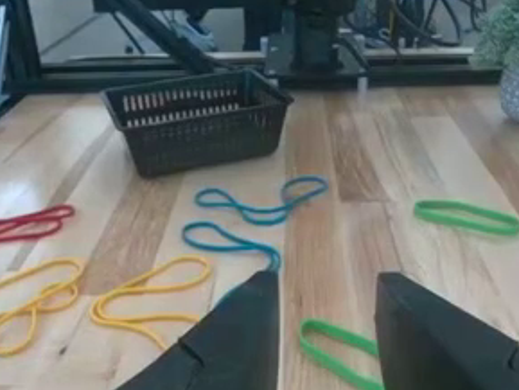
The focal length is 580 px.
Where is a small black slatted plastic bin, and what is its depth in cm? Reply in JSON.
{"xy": [196, 119], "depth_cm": 49.0}
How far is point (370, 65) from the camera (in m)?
0.742
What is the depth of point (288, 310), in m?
0.345
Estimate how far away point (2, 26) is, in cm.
66.4
